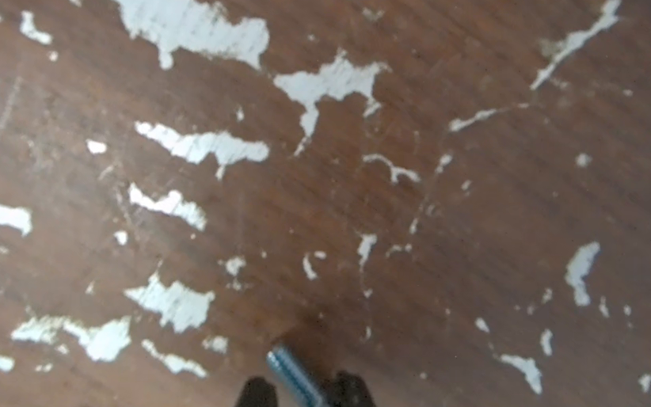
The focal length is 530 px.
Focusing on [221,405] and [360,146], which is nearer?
[360,146]

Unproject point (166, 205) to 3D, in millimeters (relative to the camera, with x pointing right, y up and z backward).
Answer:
(-30, 0, -100)

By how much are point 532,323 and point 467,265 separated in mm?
18

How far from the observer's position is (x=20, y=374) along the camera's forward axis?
0.114 m

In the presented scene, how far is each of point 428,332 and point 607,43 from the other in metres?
0.060

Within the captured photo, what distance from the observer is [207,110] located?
0.094 m

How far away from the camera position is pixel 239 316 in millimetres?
110

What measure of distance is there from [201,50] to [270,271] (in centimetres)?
4.2

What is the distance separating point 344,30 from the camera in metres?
0.089

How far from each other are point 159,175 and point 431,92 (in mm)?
51

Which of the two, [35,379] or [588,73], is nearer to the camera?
[588,73]

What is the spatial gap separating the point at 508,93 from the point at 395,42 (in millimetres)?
22

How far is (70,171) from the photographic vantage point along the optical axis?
97 millimetres

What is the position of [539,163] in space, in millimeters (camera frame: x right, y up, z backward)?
(39, 7, -99)

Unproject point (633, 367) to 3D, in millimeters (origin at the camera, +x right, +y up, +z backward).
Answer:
(61, -29, -116)

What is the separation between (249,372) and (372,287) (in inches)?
1.21

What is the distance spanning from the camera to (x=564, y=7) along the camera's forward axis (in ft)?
0.290

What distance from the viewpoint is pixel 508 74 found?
93 mm

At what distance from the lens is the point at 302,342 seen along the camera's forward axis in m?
0.112

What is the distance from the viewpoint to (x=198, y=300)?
0.354ft
